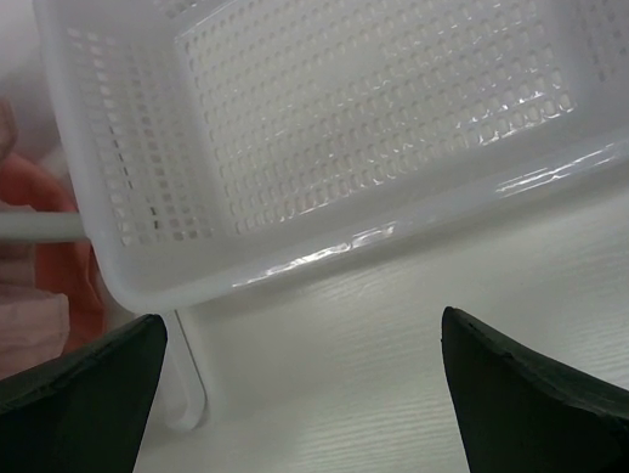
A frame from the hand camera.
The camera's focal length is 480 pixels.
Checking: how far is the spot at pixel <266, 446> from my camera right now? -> That's 391 mm.
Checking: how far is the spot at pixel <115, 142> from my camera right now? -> That's 333 mm.
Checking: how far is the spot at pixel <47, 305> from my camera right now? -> That's 325 mm.
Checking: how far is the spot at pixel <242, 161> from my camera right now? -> That's 382 mm.
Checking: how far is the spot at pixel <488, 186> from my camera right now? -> That's 229 mm.
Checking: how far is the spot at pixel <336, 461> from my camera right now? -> That's 364 mm.
